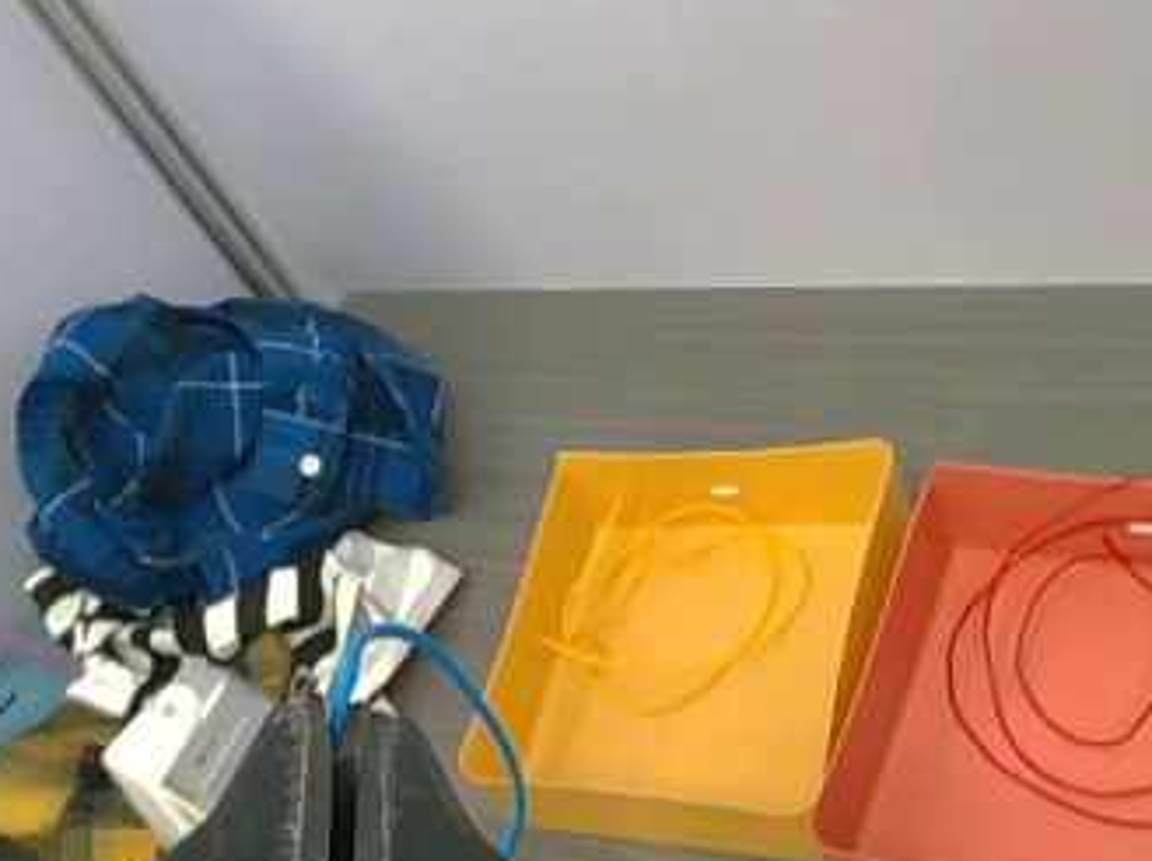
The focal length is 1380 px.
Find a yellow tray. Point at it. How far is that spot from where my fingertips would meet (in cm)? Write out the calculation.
Where the fingertips would meet: pixel (354, 741), depth ≈ 14.9 cm
Yellow tray: pixel (719, 771), depth ≈ 67.5 cm
Ahead = object depth − fingertip depth = 67.5 − 14.9 = 52.6 cm
Right of the fingertips ≈ 17.0 cm
Down from the fingertips ≈ 7.9 cm
Straight-line distance = √(ahead² + right² + down²) = √(52.6² + 17.0² + 7.9²) = 55.8 cm
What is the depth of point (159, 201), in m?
1.01
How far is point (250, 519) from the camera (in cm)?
85.5
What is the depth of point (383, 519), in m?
0.89
